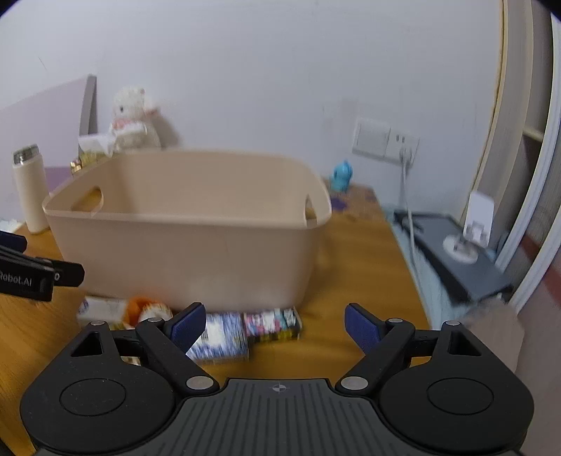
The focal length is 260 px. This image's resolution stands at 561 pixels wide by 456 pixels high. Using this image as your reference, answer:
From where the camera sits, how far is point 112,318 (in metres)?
0.212

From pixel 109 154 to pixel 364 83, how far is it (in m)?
0.614

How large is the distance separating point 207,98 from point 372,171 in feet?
1.521

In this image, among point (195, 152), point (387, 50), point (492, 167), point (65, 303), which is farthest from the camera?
point (492, 167)

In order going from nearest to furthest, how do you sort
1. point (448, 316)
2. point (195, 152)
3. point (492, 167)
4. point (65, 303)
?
point (65, 303) → point (195, 152) → point (448, 316) → point (492, 167)

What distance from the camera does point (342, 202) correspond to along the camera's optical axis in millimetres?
535

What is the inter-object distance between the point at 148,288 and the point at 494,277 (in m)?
0.640

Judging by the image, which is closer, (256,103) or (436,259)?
(436,259)

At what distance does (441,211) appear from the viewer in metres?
0.657

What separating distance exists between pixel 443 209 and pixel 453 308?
0.356 m

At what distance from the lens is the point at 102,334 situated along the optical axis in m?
0.071

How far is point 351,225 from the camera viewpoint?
45.6 cm

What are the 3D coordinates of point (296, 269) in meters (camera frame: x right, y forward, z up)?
(0.016, 0.222, -0.020)

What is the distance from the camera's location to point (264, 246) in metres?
0.199

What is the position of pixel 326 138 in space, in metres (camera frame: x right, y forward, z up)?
(0.120, 0.601, 0.264)

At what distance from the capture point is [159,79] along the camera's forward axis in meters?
0.545

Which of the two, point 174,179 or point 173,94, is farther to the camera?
point 173,94

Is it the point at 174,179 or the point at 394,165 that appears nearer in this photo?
the point at 174,179

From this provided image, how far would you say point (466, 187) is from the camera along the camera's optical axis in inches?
23.80

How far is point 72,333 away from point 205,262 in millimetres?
177

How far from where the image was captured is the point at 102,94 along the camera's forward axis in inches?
22.20

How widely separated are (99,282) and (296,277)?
199 mm

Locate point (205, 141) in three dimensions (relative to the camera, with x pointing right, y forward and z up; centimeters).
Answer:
(-19.1, 63.7, 27.7)
